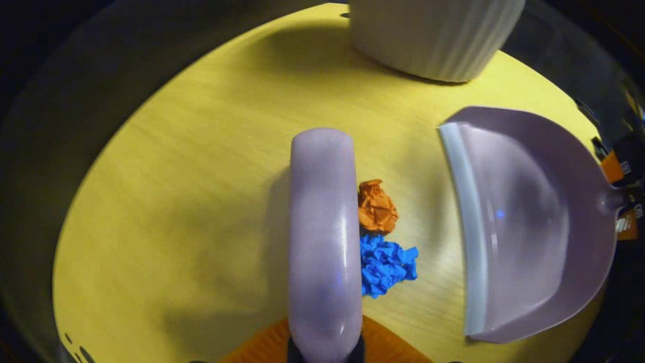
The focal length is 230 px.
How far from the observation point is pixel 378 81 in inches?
9.29

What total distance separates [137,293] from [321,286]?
20.2 cm

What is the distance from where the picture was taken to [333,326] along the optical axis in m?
0.082

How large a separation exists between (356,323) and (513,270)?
0.172m

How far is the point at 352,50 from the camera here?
26.2 centimetres

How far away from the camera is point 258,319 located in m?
0.139

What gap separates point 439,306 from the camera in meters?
0.138

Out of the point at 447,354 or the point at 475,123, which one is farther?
the point at 475,123

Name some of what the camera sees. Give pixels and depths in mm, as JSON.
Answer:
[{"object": "pale lilac plastic hand broom", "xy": [324, 239], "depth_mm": 107}]

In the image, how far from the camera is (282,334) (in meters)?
0.096

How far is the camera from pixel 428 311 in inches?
5.37

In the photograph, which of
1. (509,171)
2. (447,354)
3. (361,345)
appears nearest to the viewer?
(361,345)

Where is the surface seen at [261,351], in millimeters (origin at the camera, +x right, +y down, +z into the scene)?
(-30, 91, 77)

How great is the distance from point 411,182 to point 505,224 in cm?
10.6

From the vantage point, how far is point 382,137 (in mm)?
204

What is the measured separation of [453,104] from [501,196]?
0.428 feet

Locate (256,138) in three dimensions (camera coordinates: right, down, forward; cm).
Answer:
(-6.0, -4.6, 20.3)
